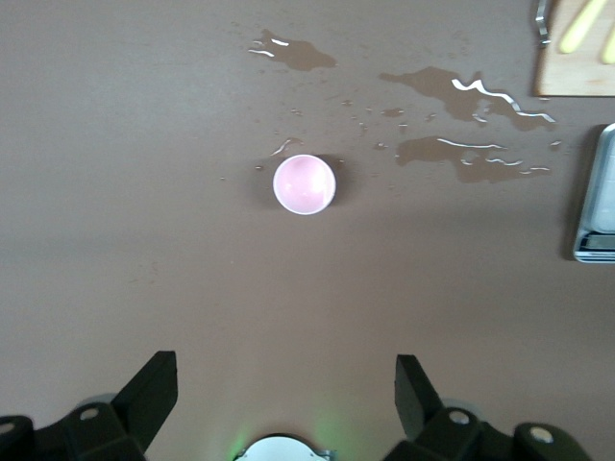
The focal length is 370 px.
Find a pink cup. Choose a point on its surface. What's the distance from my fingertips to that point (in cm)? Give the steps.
Where the fingertips would meet: at (287, 375), depth ≈ 16.4 cm
Pink cup: at (305, 183), depth ≈ 51.1 cm
Forward = object depth - fingertip depth = 51.1 - 16.4 = 34.7 cm
Right of the fingertips ≈ 0.3 cm
Down from the fingertips ≈ -13.2 cm
Distance = √(forward² + right² + down²) = √(34.7² + 0.3² + (-13.2)²) = 37.1 cm
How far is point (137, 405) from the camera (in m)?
0.12
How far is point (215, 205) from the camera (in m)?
0.57
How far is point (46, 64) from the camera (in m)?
0.51
